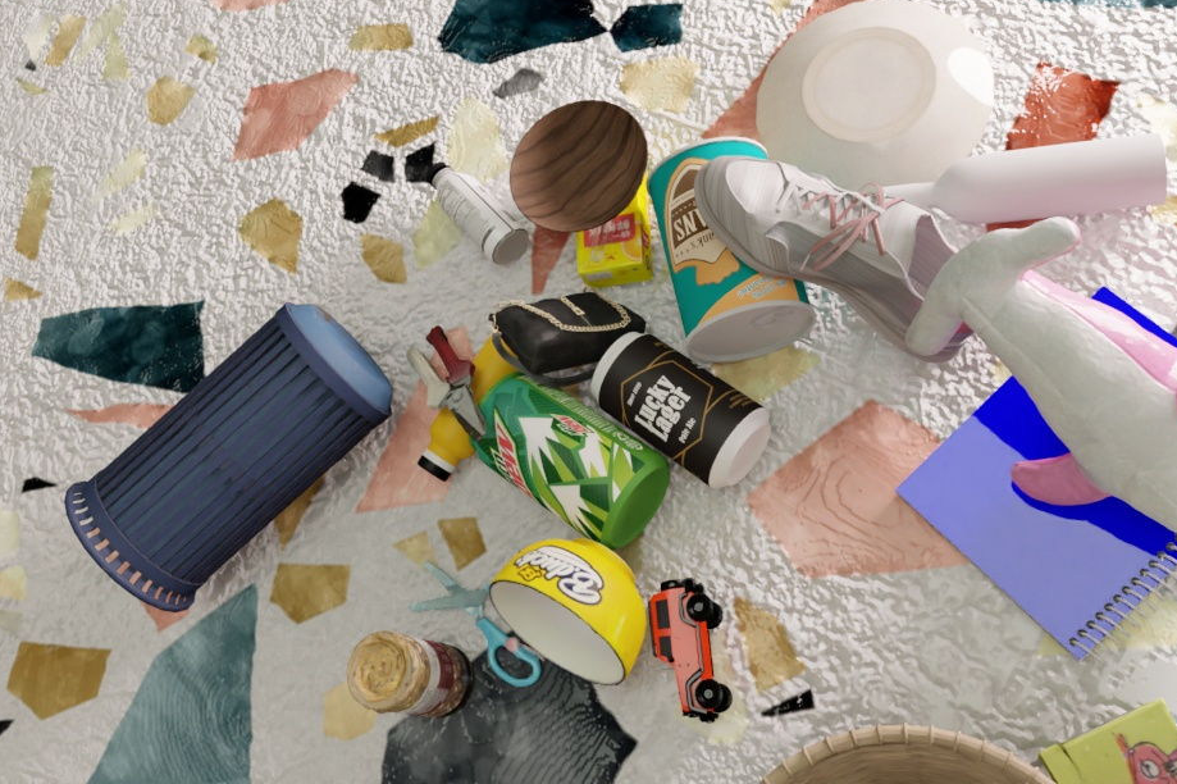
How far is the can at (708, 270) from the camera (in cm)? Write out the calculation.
Edges: (692, 145), (756, 357)
Actual span ≈ 17.1 cm
Span in pixels = √((756 − 692)² + (357 − 145)²) = 221 px
Focal length ≈ 1180 px
Depth = focal length × actual span / span in pixels = 1180 × 17.1 / 221 = 91.3 cm
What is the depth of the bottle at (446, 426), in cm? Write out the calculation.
Edges: (491, 337), (422, 467)
Actual span ≈ 12.1 cm
Span in pixels = √((491 − 422)² + (467 − 337)²) = 147 px
Depth = focal length × actual span / span in pixels = 1180 × 12.1 / 147 = 97.1 cm
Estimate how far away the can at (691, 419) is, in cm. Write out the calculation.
Edges: (603, 354), (758, 461)
Actual span ≈ 14.3 cm
Span in pixels = √((758 − 603)² + (461 − 354)²) = 188 px
Depth = focal length × actual span / span in pixels = 1180 × 14.3 / 188 = 89.8 cm
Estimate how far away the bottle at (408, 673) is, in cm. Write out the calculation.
Edges: (346, 673), (469, 673)
Actual span ≈ 9.2 cm
Span in pixels = 469 − 346 = 123 px
Depth = focal length × actual span / span in pixels = 1180 × 9.2 / 123 = 88.3 cm
